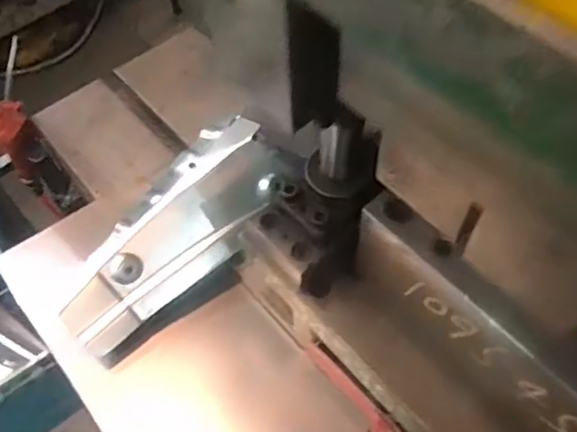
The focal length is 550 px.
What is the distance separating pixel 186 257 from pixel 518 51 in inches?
19.14

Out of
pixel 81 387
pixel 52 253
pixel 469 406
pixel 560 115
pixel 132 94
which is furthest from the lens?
pixel 132 94

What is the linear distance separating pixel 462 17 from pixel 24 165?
0.848 m

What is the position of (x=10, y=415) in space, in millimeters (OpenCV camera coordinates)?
(-481, 345, 957)

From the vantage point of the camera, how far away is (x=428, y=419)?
43.1 cm

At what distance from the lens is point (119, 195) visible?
2.262ft

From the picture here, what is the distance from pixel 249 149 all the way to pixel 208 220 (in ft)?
0.296

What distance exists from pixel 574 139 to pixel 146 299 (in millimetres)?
501

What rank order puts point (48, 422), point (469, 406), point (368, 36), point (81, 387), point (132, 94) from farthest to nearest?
point (48, 422) → point (132, 94) → point (81, 387) → point (469, 406) → point (368, 36)

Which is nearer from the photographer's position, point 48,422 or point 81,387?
point 81,387

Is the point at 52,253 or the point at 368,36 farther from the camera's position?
the point at 52,253

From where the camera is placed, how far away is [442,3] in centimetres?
16.0

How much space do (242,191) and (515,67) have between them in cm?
46.7

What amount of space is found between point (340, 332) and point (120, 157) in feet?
1.385

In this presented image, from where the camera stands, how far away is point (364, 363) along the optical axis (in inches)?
17.99

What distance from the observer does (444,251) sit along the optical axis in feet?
1.224

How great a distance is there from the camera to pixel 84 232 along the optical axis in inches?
26.85

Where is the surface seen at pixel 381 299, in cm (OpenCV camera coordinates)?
(7.7, 6.9, 45.7)

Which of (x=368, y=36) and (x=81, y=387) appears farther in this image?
(x=81, y=387)

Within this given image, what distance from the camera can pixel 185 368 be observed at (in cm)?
59.8

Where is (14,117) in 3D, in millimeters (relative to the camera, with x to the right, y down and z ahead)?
(-397, -143, 802)

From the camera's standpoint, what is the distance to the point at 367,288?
1.524ft

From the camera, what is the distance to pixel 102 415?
22.20 inches
